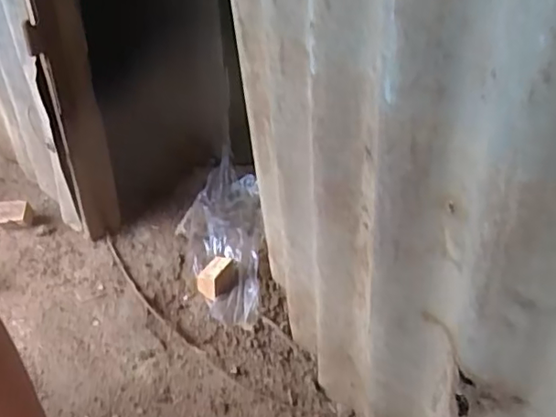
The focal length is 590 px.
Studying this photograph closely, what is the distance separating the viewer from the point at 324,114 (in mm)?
404

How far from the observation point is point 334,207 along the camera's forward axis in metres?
0.44

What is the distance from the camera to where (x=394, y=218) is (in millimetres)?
363

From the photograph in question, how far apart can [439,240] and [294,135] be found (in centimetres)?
16.1

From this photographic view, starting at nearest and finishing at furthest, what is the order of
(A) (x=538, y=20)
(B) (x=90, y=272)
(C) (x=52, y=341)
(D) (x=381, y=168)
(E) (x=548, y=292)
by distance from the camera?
(A) (x=538, y=20)
(E) (x=548, y=292)
(D) (x=381, y=168)
(C) (x=52, y=341)
(B) (x=90, y=272)

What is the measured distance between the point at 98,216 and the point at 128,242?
0.05 meters

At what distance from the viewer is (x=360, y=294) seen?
0.48 metres

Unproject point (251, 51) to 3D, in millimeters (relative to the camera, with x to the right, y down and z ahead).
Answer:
(-23, -136, 524)

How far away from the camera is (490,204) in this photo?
29.4cm

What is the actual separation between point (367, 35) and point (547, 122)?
0.13m

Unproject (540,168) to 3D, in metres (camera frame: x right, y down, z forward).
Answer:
(0.111, -0.016, 0.265)

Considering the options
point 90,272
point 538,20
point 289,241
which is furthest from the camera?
point 90,272

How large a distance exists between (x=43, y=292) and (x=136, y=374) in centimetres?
18.2

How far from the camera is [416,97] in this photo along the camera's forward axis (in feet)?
1.03

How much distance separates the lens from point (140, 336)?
25.42 inches

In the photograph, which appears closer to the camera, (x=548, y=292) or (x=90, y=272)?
(x=548, y=292)

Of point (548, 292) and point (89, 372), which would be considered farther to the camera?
point (89, 372)

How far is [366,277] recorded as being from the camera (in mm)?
463

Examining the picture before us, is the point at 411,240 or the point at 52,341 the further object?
the point at 52,341

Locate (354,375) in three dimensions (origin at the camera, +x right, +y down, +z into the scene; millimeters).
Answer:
(71, 158, 558)

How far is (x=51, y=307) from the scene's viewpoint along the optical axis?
26.75 inches

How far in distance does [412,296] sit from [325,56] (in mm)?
167

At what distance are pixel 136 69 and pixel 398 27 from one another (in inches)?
26.04
